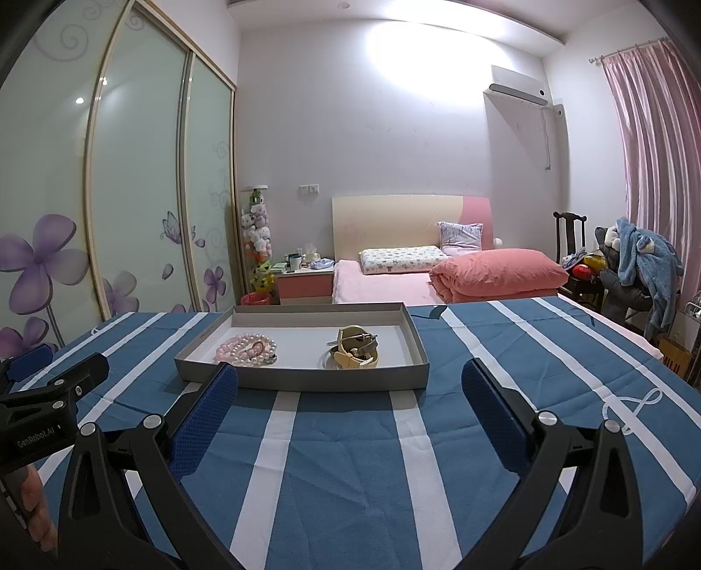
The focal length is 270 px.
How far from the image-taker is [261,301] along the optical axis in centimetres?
205.7

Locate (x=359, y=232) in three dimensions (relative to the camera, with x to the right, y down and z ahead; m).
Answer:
(0.084, -0.444, 2.259)

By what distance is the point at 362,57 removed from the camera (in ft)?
6.21

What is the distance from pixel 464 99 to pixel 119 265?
2.97 meters

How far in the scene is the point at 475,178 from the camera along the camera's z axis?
2214mm

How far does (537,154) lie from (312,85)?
2397 mm

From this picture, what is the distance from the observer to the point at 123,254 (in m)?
0.91

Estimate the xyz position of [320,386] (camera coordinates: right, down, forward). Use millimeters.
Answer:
(-34, 114, 289)

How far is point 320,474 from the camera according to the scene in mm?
183

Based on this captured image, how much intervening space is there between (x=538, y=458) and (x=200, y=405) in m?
0.10

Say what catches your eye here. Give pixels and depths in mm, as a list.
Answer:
- dark chair (570, 246): 1904 mm
- air conditioner (519, 94): 1853 mm
- pale lilac back wall (394, 145): 2143 mm
- pink bed (421, 276): 1816 mm

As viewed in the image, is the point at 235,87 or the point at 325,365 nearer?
the point at 325,365

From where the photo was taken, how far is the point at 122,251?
899 millimetres

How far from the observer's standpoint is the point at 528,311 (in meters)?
0.47

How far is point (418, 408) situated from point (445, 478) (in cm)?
9.5

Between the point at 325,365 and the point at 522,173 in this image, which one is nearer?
the point at 325,365

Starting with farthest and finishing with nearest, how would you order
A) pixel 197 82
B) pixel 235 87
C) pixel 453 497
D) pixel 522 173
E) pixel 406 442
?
pixel 522 173 → pixel 235 87 → pixel 197 82 → pixel 406 442 → pixel 453 497

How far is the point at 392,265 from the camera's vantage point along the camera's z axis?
6.237ft
